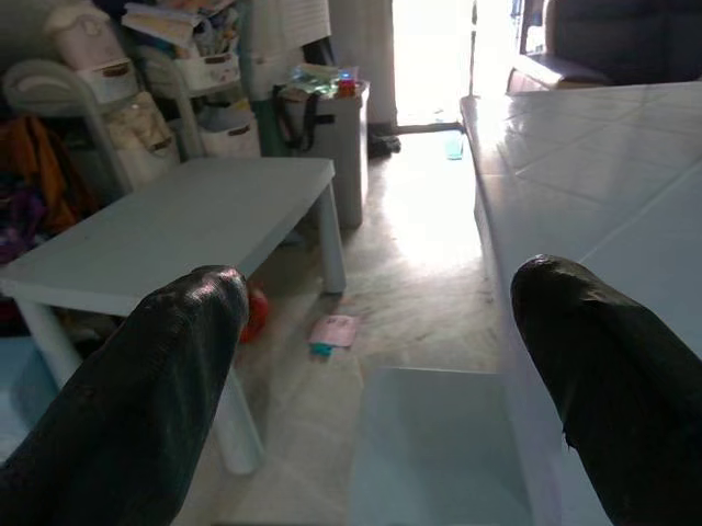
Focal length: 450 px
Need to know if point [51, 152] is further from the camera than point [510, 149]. Yes.
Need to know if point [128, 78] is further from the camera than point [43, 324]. Yes.
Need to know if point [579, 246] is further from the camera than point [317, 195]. No.
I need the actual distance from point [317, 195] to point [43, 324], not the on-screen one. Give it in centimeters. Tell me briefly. Close to 66.4 centimeters.
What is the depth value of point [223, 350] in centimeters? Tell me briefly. The depth is 8.9 centimeters.
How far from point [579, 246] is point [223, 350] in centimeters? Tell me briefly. Approximately 25.0 centimeters.
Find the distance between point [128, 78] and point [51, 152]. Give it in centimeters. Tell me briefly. approx 37.2 centimeters
